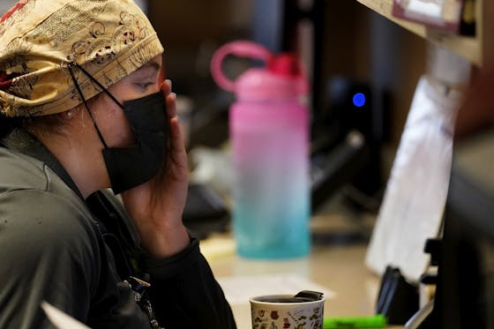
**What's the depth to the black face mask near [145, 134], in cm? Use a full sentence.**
Relative to the camera, the black face mask near [145, 134] sits at a depth of 180.2 cm.

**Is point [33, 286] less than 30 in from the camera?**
No

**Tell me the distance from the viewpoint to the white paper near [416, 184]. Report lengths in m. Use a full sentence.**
From the viewpoint of this photo, the white paper near [416, 184] is 2.155 m away.

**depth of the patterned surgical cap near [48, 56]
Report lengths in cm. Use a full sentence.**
Measured from the camera, the patterned surgical cap near [48, 56] is 167.3 cm away.

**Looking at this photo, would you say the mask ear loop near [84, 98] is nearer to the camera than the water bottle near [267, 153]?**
Yes

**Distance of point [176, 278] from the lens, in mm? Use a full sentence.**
From the viewpoint of this photo, point [176, 278] is 1854 mm away.

